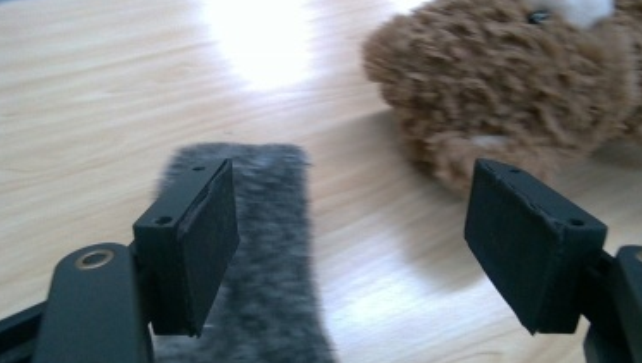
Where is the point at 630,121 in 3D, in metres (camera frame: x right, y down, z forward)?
(0.195, -0.038, 0.230)

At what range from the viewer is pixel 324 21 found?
14.91 inches

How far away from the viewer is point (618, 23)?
0.208m

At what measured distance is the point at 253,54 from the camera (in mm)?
341

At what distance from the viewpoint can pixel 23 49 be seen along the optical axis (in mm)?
345

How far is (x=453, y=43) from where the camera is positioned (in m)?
0.206

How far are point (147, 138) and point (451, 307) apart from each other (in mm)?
232

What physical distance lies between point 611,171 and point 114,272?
1.012ft

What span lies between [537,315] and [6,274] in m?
0.258

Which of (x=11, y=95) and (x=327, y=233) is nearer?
(x=327, y=233)

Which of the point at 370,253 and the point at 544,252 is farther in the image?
the point at 370,253

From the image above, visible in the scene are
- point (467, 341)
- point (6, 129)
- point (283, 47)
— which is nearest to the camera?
point (467, 341)

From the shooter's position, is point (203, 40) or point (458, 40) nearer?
point (458, 40)

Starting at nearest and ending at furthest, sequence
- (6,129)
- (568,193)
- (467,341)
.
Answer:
(467,341) → (568,193) → (6,129)

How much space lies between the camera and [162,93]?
30.5cm

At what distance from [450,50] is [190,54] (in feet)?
0.771

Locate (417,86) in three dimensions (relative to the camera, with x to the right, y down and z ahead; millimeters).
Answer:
(57, -56, 220)

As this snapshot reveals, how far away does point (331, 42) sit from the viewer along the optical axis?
1.164ft

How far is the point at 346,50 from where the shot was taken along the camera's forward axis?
0.347 metres

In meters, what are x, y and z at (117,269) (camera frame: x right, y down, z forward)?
(-0.036, 0.015, 0.066)

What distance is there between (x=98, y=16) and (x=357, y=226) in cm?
34.8

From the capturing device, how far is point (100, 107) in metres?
0.295

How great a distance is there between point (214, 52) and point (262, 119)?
10.4 centimetres
